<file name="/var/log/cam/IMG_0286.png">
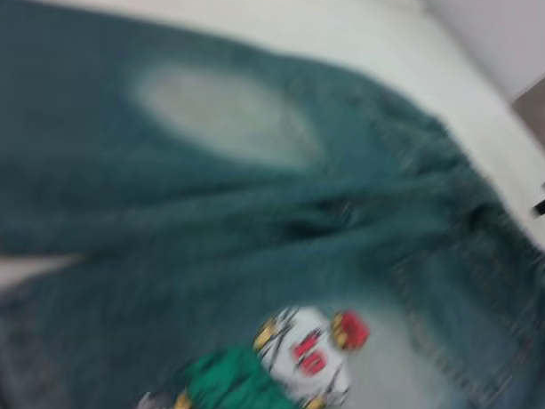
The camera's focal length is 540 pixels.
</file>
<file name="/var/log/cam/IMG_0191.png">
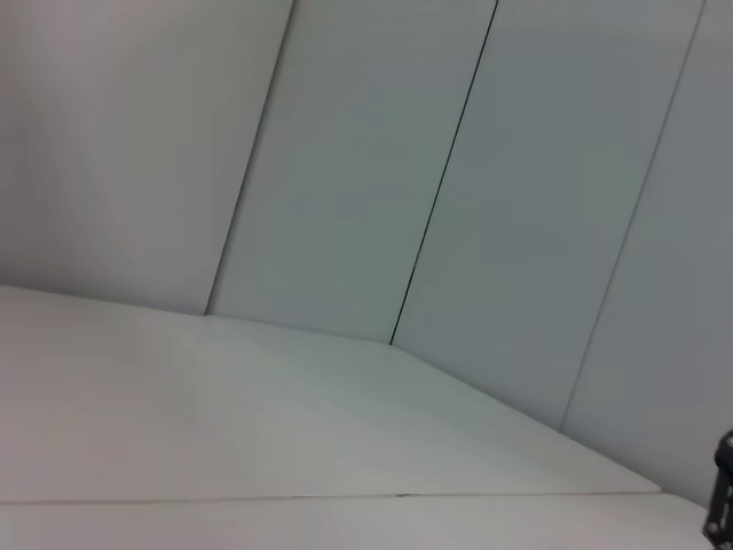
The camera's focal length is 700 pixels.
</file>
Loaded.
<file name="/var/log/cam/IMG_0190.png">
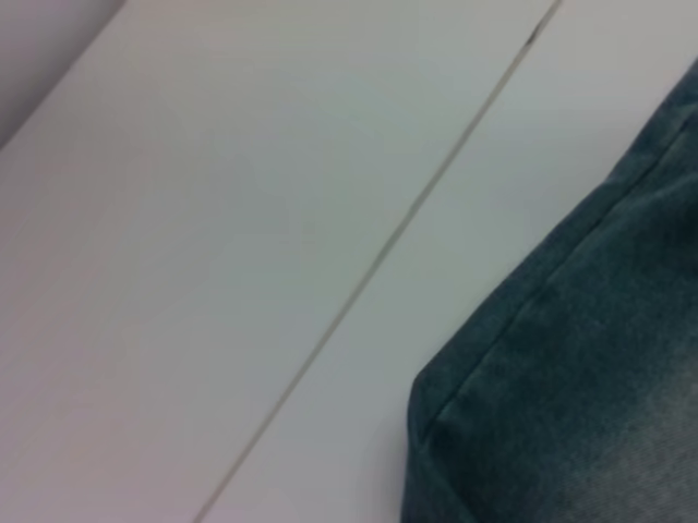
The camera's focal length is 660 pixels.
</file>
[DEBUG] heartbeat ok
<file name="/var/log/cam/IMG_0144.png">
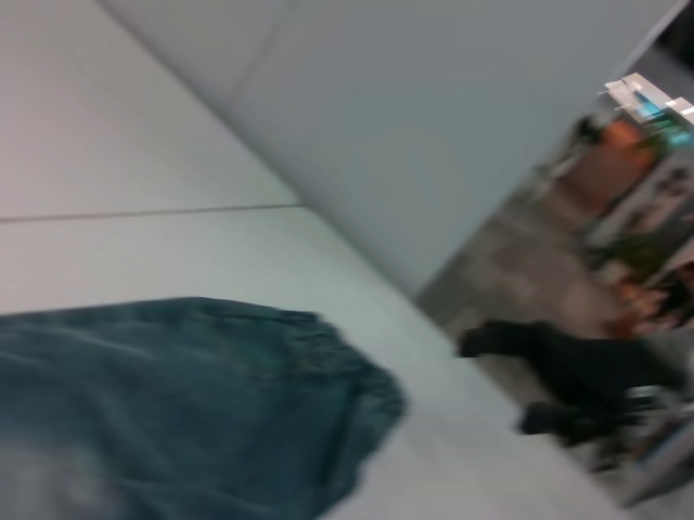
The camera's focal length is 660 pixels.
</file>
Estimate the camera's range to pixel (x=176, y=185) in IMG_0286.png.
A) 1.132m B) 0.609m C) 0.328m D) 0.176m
C
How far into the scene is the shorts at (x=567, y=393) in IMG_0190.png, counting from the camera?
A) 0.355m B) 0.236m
B
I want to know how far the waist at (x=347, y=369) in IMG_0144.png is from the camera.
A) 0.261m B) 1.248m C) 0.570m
C
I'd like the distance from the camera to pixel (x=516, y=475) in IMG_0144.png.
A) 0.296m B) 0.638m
B
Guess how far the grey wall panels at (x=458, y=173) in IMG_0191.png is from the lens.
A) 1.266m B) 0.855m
A
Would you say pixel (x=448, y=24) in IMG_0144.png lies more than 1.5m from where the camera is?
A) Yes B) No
B
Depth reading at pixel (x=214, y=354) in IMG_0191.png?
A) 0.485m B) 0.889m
B
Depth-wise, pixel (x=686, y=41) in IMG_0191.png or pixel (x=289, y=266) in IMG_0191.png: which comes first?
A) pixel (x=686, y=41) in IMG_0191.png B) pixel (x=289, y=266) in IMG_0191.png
A
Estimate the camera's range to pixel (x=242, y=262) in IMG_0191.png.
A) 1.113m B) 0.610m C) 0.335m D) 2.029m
A
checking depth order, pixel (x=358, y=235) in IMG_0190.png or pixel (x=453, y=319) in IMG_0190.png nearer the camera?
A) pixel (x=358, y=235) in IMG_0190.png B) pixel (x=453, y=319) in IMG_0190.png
B
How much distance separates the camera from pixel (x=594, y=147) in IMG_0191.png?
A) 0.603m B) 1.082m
B
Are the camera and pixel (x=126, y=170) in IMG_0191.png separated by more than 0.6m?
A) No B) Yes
B
